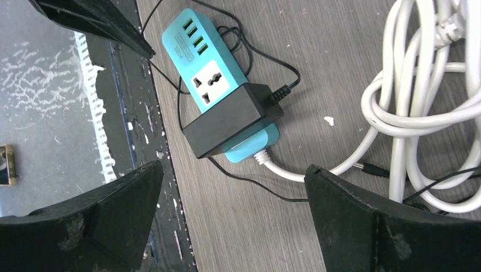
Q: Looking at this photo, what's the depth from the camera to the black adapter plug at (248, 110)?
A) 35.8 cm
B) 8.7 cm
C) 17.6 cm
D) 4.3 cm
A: C
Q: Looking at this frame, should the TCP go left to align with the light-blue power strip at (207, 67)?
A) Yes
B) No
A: A
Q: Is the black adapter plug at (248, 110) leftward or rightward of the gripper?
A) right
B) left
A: A
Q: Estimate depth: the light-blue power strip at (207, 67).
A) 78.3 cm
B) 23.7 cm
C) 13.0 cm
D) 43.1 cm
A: B
